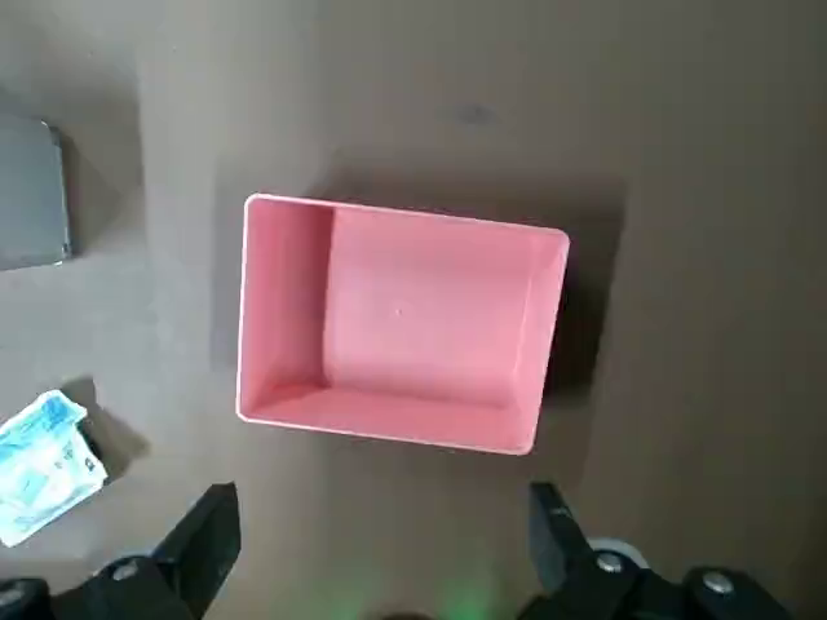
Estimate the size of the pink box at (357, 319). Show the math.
Actual span ≈ 32.1 cm
Opposite edges: (241, 305), (550, 344)
Apparent span = sqrt((550 - 241)^2 + (344 - 305)^2) = 311 px
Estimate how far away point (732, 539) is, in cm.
65.7
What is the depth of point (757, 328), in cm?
59.8
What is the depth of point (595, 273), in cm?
59.2
